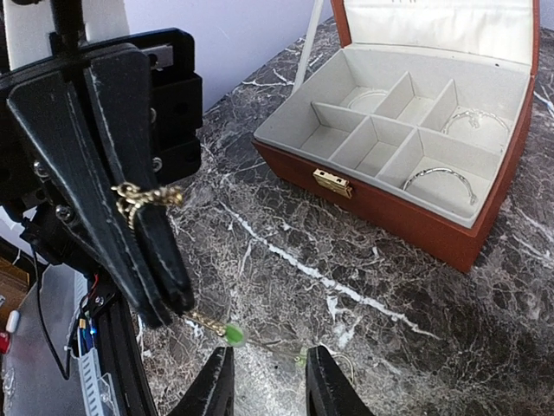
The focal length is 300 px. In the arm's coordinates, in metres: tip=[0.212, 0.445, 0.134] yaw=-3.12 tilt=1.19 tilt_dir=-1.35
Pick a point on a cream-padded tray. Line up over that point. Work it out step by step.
Cream-padded tray: pixel (382, 116)
Where the gripper would land: (269, 359)
Gap right in the image ≈ 0.080 m
Gap up in the image ≈ 0.230 m
Image right, in the arm's axes = (cos(yaw), sin(yaw)) = (cos(-3.12), sin(-3.12)) = (-1.000, -0.022)
Image up, in the arm's axes = (-sin(yaw), cos(yaw)) = (0.022, -1.000)
Move = gap right × image right + gap up × image up = 0.080 × (-1.000, -0.022) + 0.230 × (0.022, -1.000) = (-0.075, -0.232) m
Target = tip + move = (0.212, 0.445) + (-0.075, -0.232) = (0.137, 0.213) m
Distance to move = √((-0.075)² + (-0.232)²) = 0.244 m
Lined up to begin with (within 0.02 m)? 0.244 ≥ 0.02, so no
